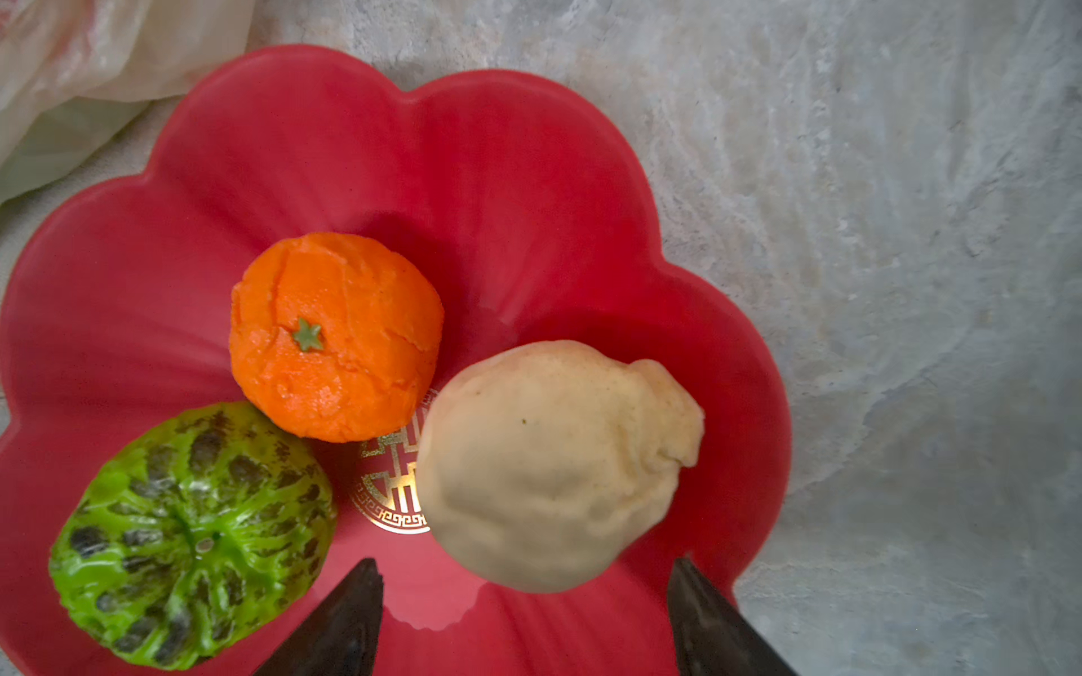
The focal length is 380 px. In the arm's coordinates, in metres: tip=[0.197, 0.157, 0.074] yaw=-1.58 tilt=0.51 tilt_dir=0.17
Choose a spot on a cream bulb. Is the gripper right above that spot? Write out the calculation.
Cream bulb: at (550, 463)
Spot straight below the gripper: (531, 553)
Gap right in the picture: about 0.005 m
Gap up in the picture: about 0.024 m
Picture right, in the arm's axes = (cos(yaw), sin(yaw)) = (cos(-1.58), sin(-1.58)) = (-0.009, -1.000)
Picture up, in the arm's axes = (-sin(yaw), cos(yaw)) = (1.000, -0.009)
Move = gap right * picture right + gap up * picture up = 0.005 * (-0.009, -1.000) + 0.024 * (1.000, -0.009) = (0.024, -0.005) m
New position = tip + move = (0.197, 0.157) + (0.024, -0.005) = (0.221, 0.152) m
Distance to move = sqrt(0.024^2 + (-0.005)^2) = 0.025 m
Lined up (within 0.02 m)? 0.025 >= 0.02, so no
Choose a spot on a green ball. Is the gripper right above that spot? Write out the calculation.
Green ball: at (187, 537)
Spot straight below the gripper: (531, 553)
Gap right in the picture: about -0.098 m
Gap up in the picture: about 0.002 m
Picture right, in the arm's axes = (cos(yaw), sin(yaw)) = (cos(-1.58), sin(-1.58)) = (-0.009, -1.000)
Picture up, in the arm's axes = (-sin(yaw), cos(yaw)) = (1.000, -0.009)
Move = gap right * picture right + gap up * picture up = -0.098 * (-0.009, -1.000) + 0.002 * (1.000, -0.009) = (0.003, 0.098) m
New position = tip + move = (0.197, 0.157) + (0.003, 0.098) = (0.200, 0.255) m
Distance to move = sqrt(0.003^2 + 0.098^2) = 0.098 m
Lined up (within 0.02 m)? 0.098 >= 0.02, so no
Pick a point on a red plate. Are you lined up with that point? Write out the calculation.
Red plate: at (526, 147)
Spot straight below the gripper: (531, 553)
Gap right in the picture: about -0.004 m
Gap up in the picture: about 0.112 m
Picture right, in the arm's axes = (cos(yaw), sin(yaw)) = (cos(-1.58), sin(-1.58)) = (-0.009, -1.000)
Picture up, in the arm's axes = (-sin(yaw), cos(yaw)) = (1.000, -0.009)
Move = gap right * picture right + gap up * picture up = -0.004 * (-0.009, -1.000) + 0.112 * (1.000, -0.009) = (0.112, 0.003) m
New position = tip + move = (0.197, 0.157) + (0.112, 0.003) = (0.309, 0.160) m
Distance to move = sqrt(0.112^2 + 0.003^2) = 0.112 m
Lined up (within 0.02 m)? 0.112 >= 0.02, so no
